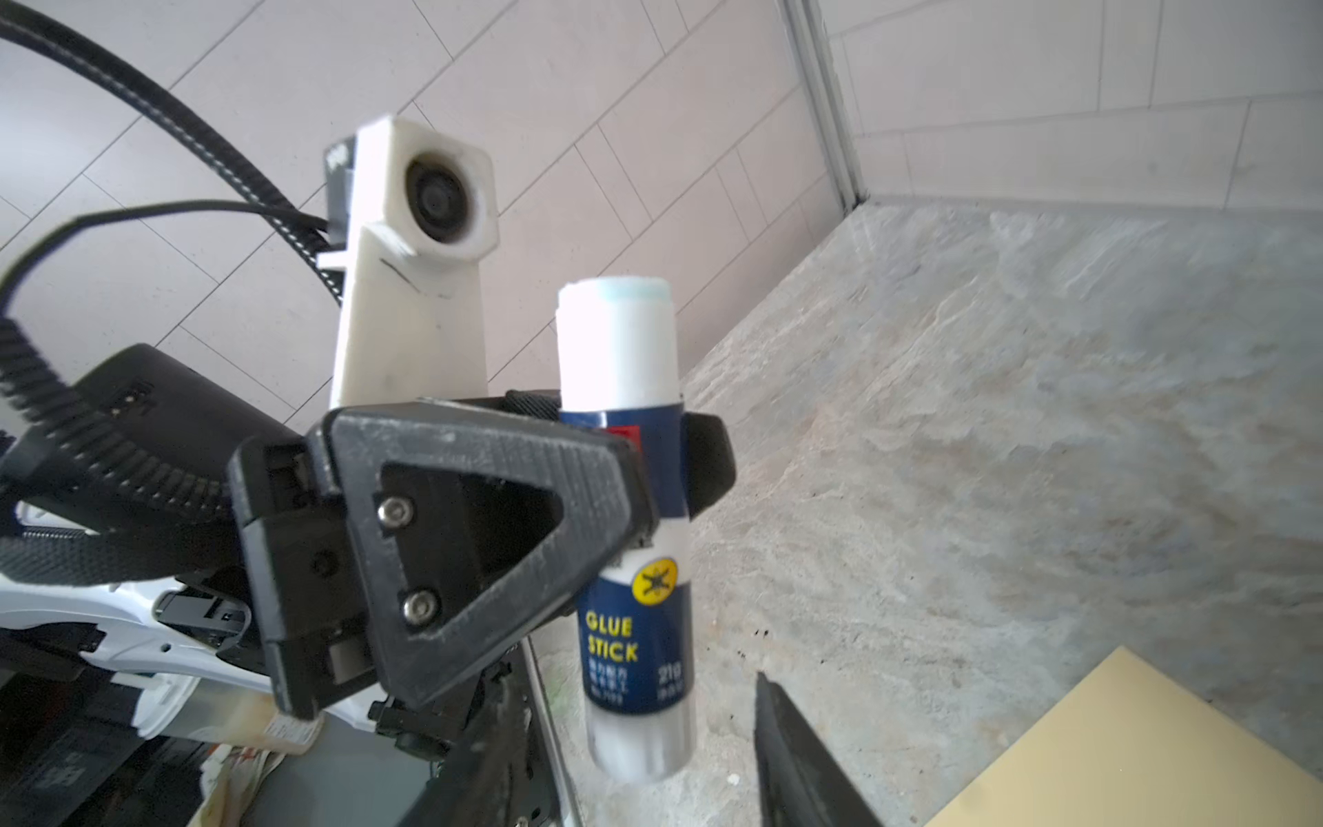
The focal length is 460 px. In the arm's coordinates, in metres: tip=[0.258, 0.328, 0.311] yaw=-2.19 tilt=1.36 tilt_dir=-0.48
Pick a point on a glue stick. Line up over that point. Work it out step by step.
Glue stick: pixel (630, 573)
Going straight down, the gripper lands at: (632, 712)
Offset right in the image ≈ 0.014 m
Offset up in the image ≈ 0.013 m
Image right, in the arm's axes = (cos(yaw), sin(yaw)) = (cos(-2.19), sin(-2.19)) = (-0.580, -0.814)
Image up, in the arm's axes = (-sin(yaw), cos(yaw)) = (0.814, -0.580)
Move = offset right · image right + offset up · image up = 0.014 · (-0.580, -0.814) + 0.013 · (0.814, -0.580) = (0.002, -0.019) m
Target = tip + move = (0.258, 0.328) + (0.002, -0.019) = (0.260, 0.309) m
Distance to move = √(0.002² + (-0.019)²) = 0.019 m
Already lined up (within 0.02 m)? 0.019 < 0.02, so yes
